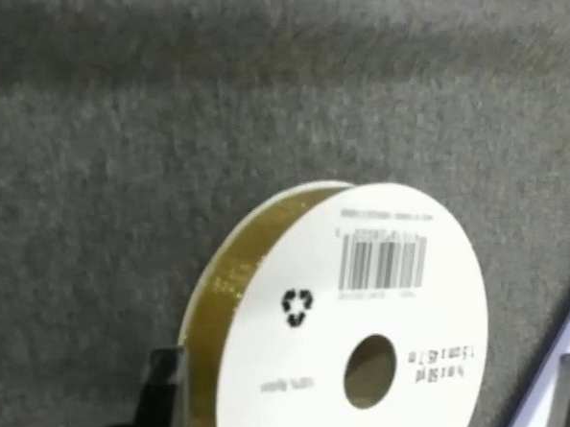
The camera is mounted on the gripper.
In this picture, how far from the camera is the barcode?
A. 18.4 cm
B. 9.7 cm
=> A.
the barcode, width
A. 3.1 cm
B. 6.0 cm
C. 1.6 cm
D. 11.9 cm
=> C.
